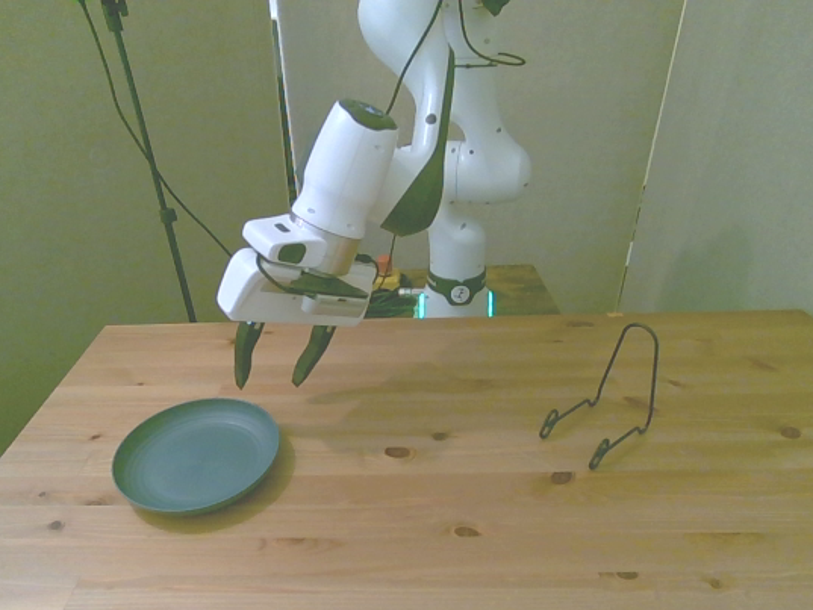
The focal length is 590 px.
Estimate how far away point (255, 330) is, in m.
0.689
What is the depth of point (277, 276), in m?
0.656
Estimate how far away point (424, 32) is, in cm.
73.0
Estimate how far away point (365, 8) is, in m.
0.742
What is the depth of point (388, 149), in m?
0.624
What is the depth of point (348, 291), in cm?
73.8
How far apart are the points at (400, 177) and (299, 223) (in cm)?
14.4
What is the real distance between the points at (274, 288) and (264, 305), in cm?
2.2
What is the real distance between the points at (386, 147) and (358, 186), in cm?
5.0
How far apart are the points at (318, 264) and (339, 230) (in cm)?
4.3
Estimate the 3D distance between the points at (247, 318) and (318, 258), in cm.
11.0
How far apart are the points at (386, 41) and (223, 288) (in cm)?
38.2
